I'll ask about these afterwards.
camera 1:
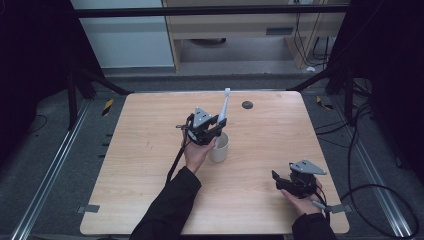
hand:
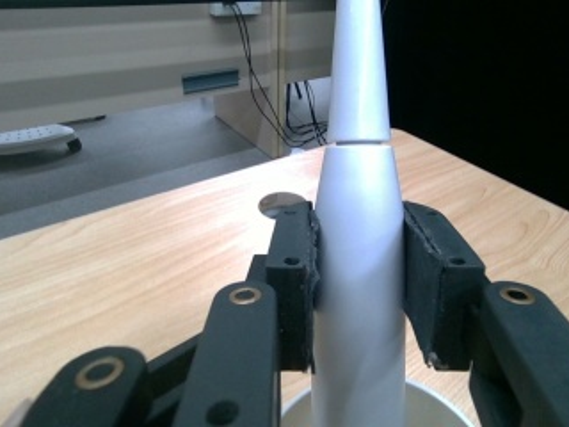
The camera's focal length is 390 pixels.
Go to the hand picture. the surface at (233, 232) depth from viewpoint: 352 millimeters
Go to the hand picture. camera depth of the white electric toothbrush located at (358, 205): 90 millimeters
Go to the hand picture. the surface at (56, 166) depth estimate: 1603 millimeters
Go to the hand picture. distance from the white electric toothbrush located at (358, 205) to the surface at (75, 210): 1461 millimeters
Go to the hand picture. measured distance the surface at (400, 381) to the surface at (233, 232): 269 millimeters
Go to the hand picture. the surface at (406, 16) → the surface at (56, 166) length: 1444 millimeters
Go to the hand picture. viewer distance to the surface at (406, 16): 763 millimeters
